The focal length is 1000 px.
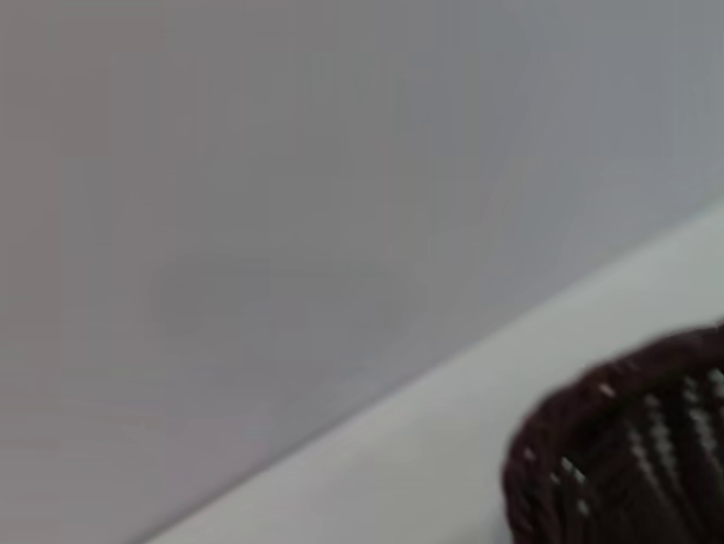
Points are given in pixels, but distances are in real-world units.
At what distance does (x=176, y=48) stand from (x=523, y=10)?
148mm

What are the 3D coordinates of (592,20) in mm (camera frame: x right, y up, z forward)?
(99, 108, 427)

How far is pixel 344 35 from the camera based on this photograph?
373 millimetres

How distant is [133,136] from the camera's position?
354mm

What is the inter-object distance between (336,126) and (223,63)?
61mm

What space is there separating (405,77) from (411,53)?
0.035 ft

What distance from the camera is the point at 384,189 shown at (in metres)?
0.433

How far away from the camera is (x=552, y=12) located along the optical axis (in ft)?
1.358

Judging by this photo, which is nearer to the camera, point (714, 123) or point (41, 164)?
point (41, 164)

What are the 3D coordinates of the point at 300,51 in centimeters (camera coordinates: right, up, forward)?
(-2.3, 8.2, 36.7)

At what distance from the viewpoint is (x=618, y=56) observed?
17.57 inches

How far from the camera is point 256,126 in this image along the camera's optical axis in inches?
14.87

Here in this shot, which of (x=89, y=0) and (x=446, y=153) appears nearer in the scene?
(x=89, y=0)

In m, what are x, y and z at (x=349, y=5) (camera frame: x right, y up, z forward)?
(-0.005, 0.098, 0.365)

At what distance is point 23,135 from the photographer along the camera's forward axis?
1.092ft

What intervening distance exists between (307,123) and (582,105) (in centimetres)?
14.0

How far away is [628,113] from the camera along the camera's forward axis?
473 millimetres

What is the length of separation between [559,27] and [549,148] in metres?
0.064

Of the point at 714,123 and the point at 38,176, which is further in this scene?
the point at 714,123

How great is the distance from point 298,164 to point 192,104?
0.058 m

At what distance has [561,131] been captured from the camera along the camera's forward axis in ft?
1.513
